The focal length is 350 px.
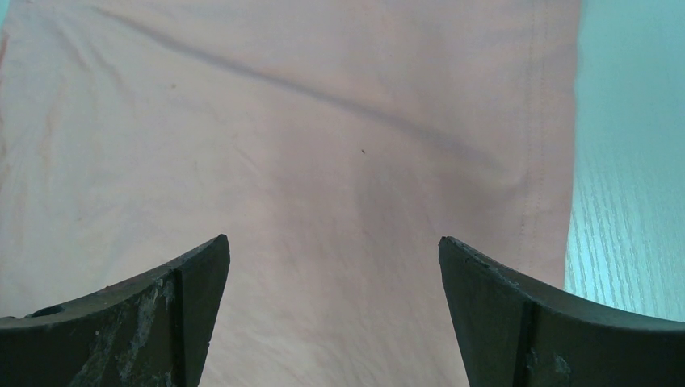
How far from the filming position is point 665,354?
0.05 metres

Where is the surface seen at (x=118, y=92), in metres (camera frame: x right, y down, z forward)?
(-0.229, -0.106, 0.353)

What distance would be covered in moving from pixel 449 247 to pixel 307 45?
0.20 meters

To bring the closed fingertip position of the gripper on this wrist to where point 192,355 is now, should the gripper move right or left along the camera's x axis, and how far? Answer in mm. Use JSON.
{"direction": "left", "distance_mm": 44}

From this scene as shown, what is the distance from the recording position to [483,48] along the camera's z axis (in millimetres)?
213

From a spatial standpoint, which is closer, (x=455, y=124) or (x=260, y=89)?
(x=455, y=124)

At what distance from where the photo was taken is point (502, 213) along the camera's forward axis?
0.676ft

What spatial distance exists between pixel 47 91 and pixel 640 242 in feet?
1.88

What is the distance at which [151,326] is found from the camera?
87 mm

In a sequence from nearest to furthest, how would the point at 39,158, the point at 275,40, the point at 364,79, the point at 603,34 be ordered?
the point at 603,34 → the point at 364,79 → the point at 275,40 → the point at 39,158

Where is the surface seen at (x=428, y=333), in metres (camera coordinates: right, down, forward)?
(0.054, 0.088, 0.221)

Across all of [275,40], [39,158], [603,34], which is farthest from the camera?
[39,158]

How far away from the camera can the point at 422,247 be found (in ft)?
0.74

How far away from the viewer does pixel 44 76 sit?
41.0cm

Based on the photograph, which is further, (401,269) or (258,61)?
(258,61)

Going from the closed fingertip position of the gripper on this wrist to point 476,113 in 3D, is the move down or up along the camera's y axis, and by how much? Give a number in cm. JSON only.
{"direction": "up", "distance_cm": 7.1}

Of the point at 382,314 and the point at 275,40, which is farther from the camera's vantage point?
the point at 275,40

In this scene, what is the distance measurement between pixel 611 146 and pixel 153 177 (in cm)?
35.2

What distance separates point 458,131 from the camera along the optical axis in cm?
21.8

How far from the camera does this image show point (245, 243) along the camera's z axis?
0.28m

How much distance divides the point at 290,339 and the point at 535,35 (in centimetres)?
26.0

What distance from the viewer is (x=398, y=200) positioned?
232 mm

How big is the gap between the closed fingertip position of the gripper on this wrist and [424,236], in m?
0.09

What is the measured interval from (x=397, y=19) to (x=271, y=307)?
0.23 metres

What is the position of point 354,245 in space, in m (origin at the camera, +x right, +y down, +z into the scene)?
(0.008, 0.035, 0.243)

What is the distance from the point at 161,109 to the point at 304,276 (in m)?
0.21

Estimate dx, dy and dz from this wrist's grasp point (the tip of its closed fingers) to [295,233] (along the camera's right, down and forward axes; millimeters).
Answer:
(-32, 8, 114)
